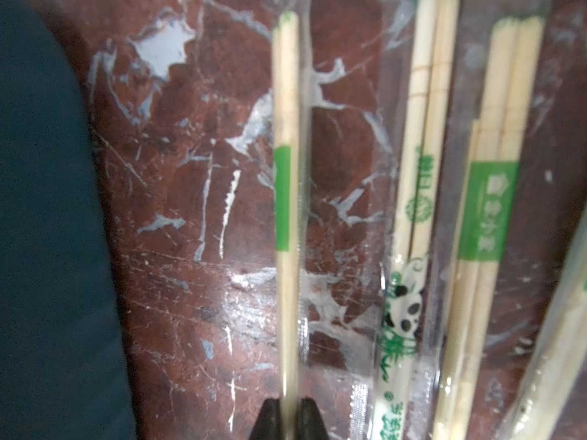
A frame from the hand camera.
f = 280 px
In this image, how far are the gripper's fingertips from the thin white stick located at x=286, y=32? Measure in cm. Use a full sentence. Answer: The gap between the jaw tips and the thin white stick located at x=286, y=32 is about 11.0cm.
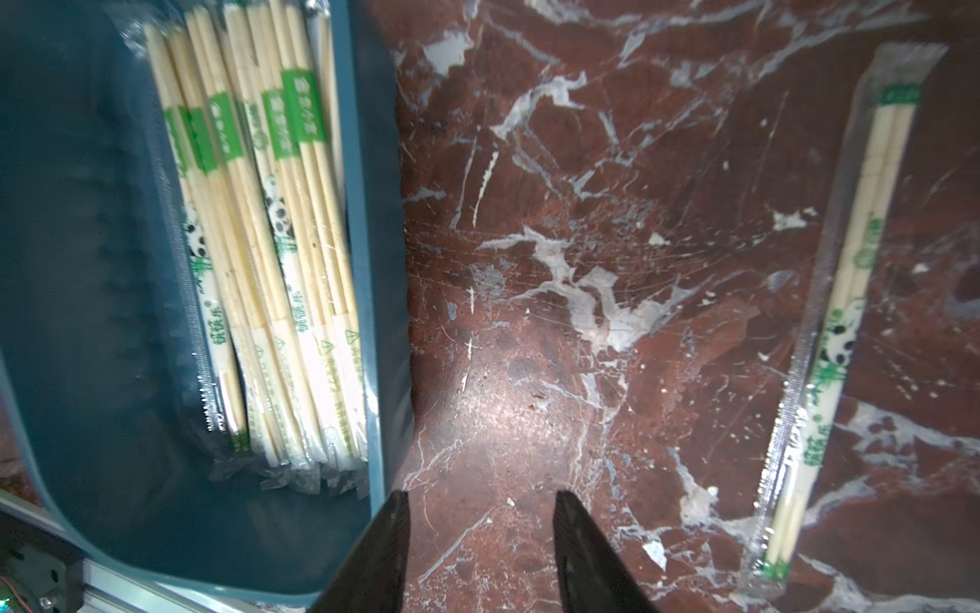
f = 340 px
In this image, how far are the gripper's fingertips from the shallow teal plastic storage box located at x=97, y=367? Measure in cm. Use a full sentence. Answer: The gap between the jaw tips and the shallow teal plastic storage box located at x=97, y=367 is about 20.3cm.
